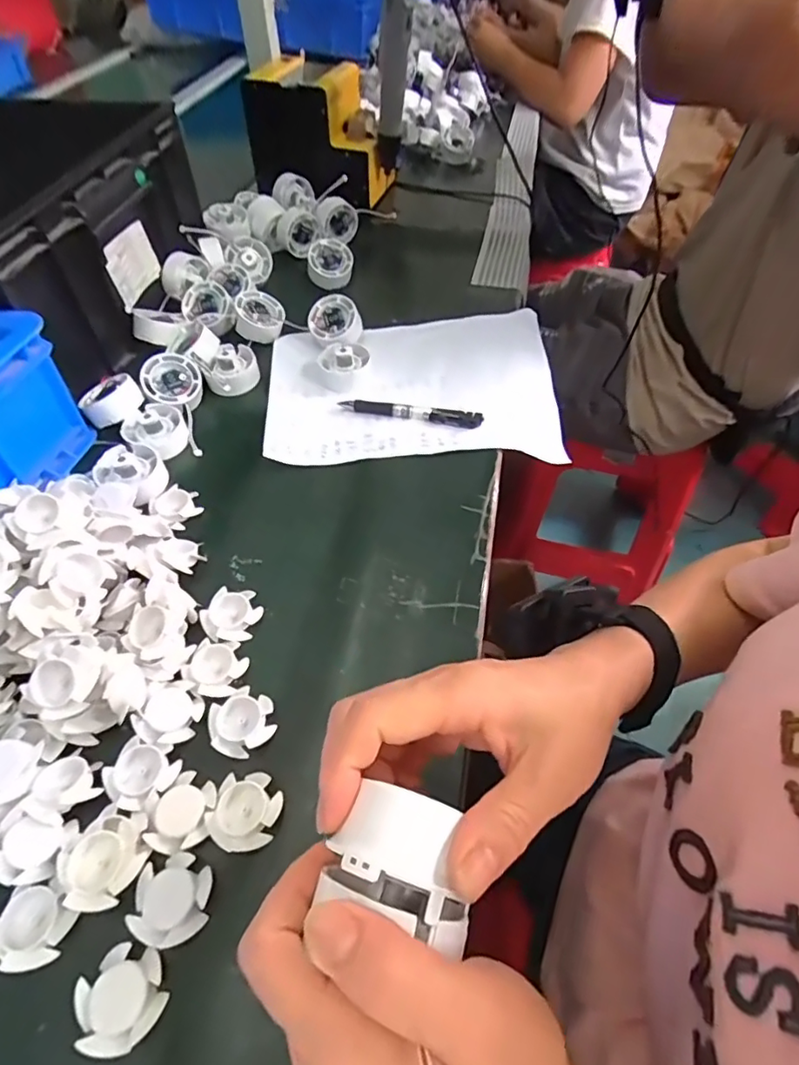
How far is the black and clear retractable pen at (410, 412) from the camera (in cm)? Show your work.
Edge pixels: (339, 402), (482, 422)
Physical size parallel to the image plane ≈ 14.0 cm
Size in the image = √((482 − 339)² + (422 − 402)²) = 144 px
Focal length ≈ 540 px
Distance = focal length × physical size / size in the image = 540 × 14.0 / 144 = 52.5 cm
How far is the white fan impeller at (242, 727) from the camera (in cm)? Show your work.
Edge pixels: (242, 687), (242, 759)
Physical size parallel to the image plane ≈ 4.6 cm
Size in the image = 759 − 687 = 72 px
Distance = focal length × physical size / size in the image = 540 × 4.6 / 72 = 34.5 cm
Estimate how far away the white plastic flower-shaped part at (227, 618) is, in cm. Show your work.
Edge pixels: (198, 614), (263, 614)
Physical size parallel to the image plane ≈ 4.7 cm
Size in the image = 263 − 198 = 65 px
Distance = focal length × physical size / size in the image = 540 × 4.7 / 65 = 39.0 cm
